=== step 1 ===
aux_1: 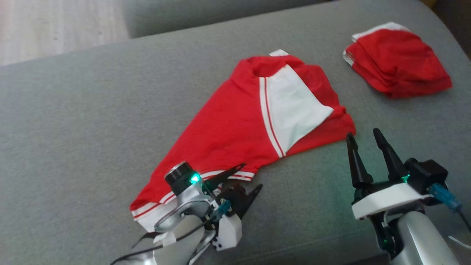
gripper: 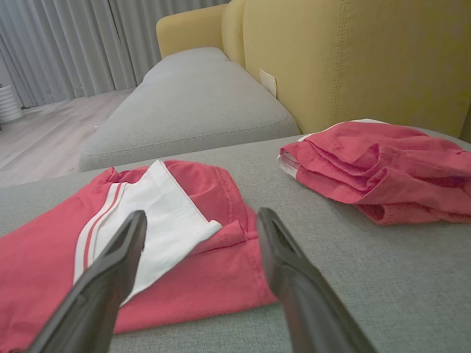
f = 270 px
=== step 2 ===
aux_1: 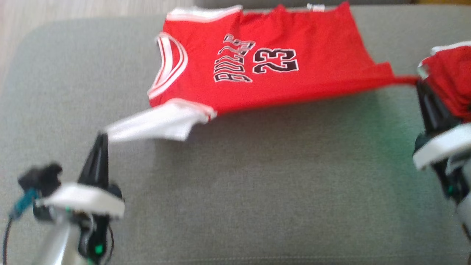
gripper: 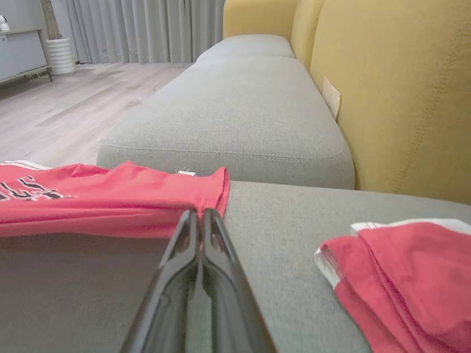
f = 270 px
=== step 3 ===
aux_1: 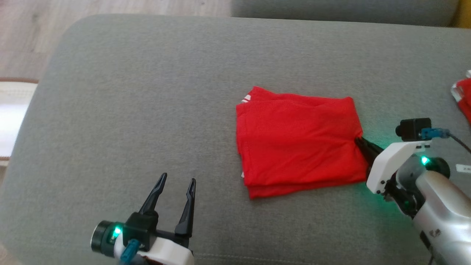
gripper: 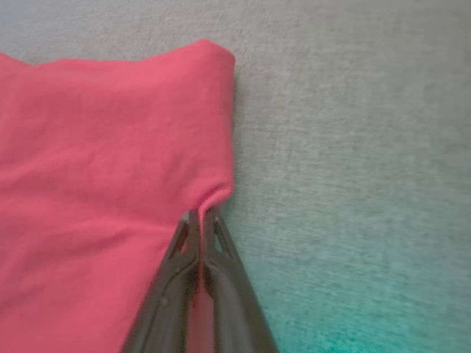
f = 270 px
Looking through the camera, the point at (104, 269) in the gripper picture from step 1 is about 7.2 cm away.
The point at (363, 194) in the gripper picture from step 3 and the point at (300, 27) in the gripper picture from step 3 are 9.8 cm apart.
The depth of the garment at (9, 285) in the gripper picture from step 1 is 18.9 cm.
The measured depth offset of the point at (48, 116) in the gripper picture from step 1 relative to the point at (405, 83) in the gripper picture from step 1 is 217.6 cm.
